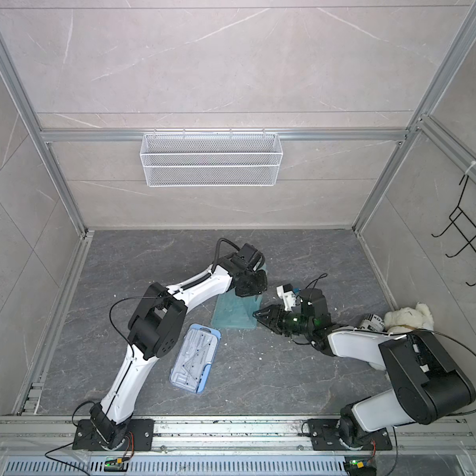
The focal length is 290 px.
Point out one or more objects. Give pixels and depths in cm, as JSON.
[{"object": "blue transparent geometry set case", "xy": [190, 369], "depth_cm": 84.3}, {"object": "white wire mesh basket", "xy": [252, 164], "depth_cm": 90.1}]
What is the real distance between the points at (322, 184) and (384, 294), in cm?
47.2
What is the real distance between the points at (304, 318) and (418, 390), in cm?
34.7
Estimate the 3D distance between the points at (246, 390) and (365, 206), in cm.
86.8
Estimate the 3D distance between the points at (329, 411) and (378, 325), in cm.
31.6
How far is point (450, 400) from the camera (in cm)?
44.1
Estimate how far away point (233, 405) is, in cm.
80.1
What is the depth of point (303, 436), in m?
0.757
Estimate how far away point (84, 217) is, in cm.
123.6
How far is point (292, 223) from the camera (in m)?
1.260
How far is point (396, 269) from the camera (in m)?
1.055
